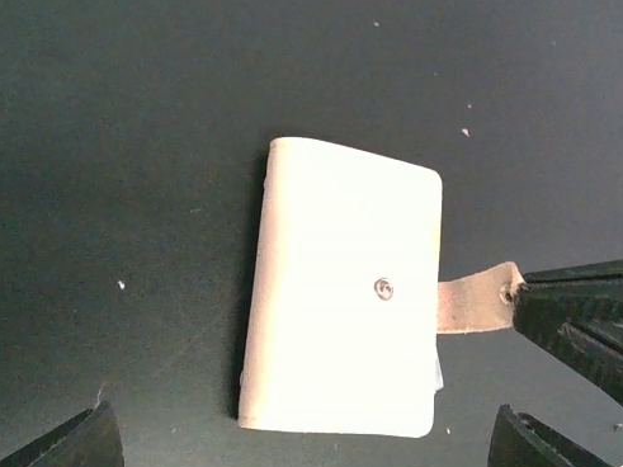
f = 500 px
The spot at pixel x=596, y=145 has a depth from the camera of 402 millimeters.
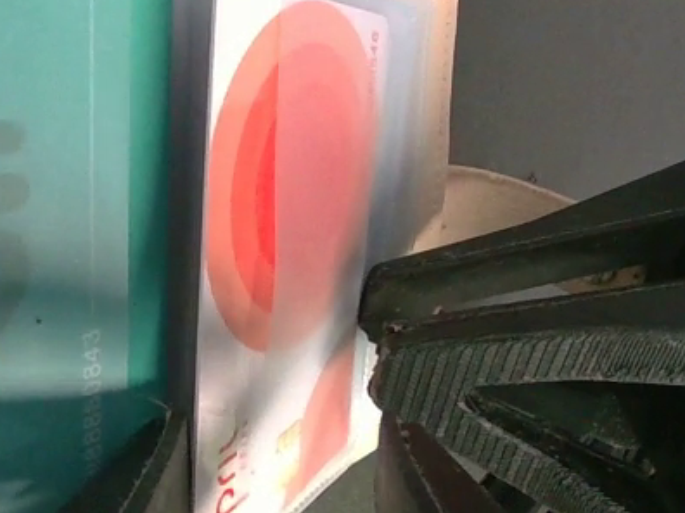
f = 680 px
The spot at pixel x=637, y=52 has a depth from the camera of 286 millimeters.
